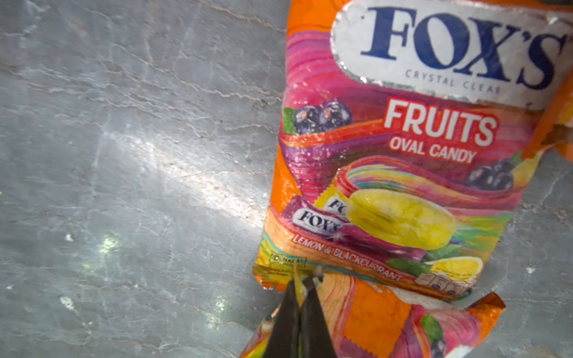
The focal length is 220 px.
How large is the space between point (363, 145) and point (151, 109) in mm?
111

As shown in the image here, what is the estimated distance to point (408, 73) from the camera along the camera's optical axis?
0.081 meters

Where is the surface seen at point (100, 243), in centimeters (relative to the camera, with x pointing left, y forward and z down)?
(11.9, 15.4, 3.8)

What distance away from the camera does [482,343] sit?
0.163m

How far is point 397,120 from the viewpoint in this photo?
0.086 m

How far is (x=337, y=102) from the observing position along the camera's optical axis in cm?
8.8

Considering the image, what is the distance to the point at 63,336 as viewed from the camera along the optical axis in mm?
184

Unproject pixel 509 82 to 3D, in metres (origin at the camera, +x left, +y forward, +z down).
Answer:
(-0.085, 0.079, -0.034)

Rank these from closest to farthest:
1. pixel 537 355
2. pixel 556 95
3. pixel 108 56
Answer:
1. pixel 556 95
2. pixel 108 56
3. pixel 537 355

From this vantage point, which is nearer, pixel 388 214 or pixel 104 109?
pixel 388 214

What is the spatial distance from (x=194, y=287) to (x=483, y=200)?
174 millimetres

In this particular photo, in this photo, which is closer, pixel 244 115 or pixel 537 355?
pixel 244 115

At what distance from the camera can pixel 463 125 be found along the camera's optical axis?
8.4 centimetres

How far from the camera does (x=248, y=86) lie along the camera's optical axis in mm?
115

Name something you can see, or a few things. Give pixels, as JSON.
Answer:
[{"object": "orange snack pouch", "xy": [369, 322]}]

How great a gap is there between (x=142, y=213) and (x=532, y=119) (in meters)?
0.199

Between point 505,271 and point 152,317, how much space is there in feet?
0.797

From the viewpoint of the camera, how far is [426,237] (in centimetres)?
10.6
